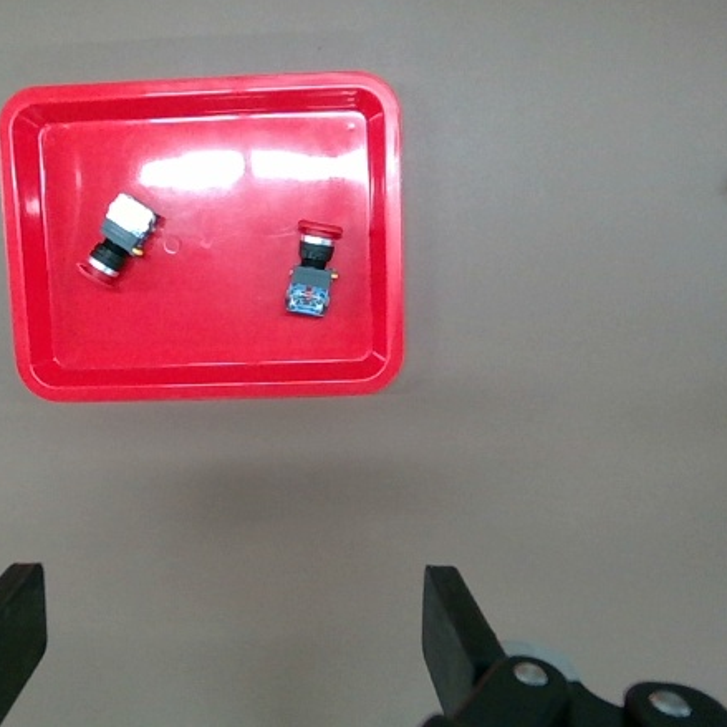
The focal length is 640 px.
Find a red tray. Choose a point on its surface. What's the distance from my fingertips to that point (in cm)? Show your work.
Where the fingertips would meet: pixel (236, 579), depth ≈ 16.4 cm
Red tray: pixel (240, 156), depth ≈ 55.0 cm
Forward = object depth - fingertip depth = 55.0 - 16.4 = 38.6 cm
Right of the fingertips ≈ -2.0 cm
Down from the fingertips ≈ -21.7 cm
Total distance = √(forward² + right² + down²) = √(38.6² + (-2.0)² + (-21.7)²) = 44.3 cm
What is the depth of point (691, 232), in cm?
54.5
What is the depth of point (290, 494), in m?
0.584
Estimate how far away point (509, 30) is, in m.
0.530
